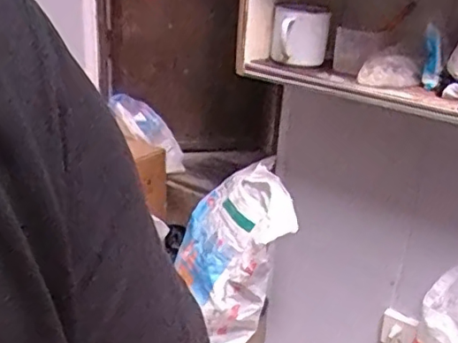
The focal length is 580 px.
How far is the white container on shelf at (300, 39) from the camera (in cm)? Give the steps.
Endpoints: (301, 4), (301, 67)
Physical span ≈ 14.0 cm
Span in pixels = 67 − 4 = 63 px
Depth = focal length × physical span / span in pixels = 580 × 14.0 / 63 = 128.9 cm
